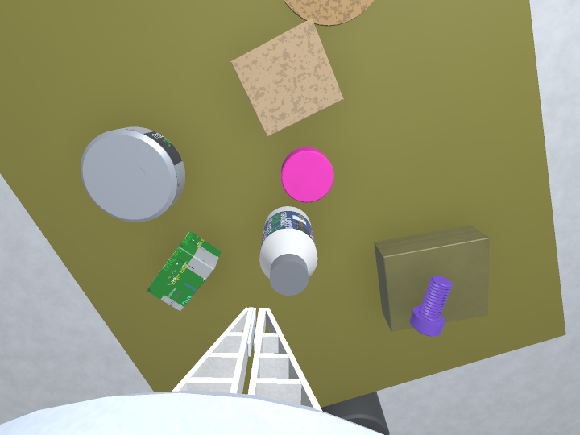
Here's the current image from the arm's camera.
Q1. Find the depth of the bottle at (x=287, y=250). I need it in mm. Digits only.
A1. 259

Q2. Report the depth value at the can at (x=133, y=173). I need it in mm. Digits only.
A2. 288

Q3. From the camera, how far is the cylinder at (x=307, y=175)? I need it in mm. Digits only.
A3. 301

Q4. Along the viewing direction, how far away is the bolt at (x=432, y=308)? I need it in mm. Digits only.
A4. 313

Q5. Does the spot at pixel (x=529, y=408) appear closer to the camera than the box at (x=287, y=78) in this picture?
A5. no

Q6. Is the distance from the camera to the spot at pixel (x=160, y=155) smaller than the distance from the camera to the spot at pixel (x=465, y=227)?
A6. yes

